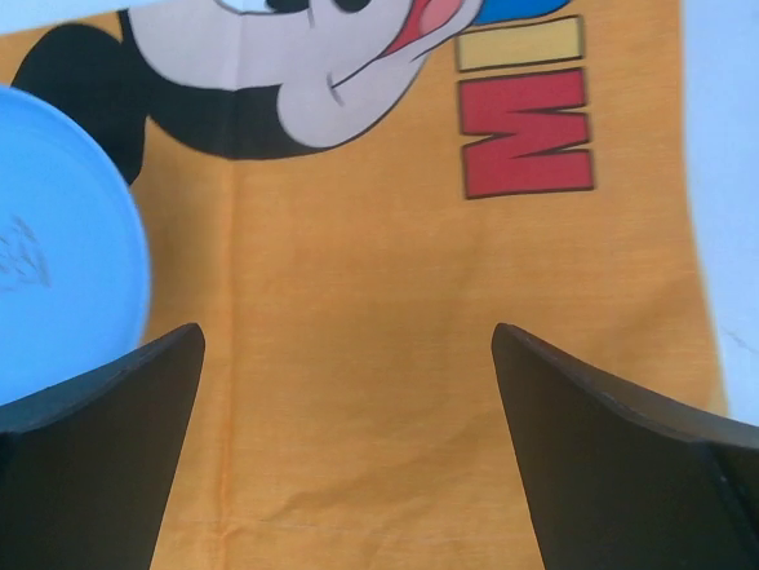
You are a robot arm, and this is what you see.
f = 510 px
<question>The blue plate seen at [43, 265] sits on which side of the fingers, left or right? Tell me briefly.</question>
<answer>To grasp the blue plate seen at [43, 265], the jaws have to slide left.</answer>
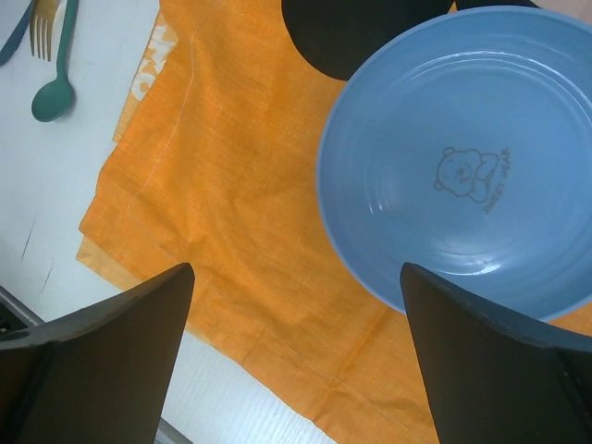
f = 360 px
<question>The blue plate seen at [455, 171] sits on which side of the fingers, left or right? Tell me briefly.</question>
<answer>To grasp the blue plate seen at [455, 171], the jaws have to slide right.</answer>
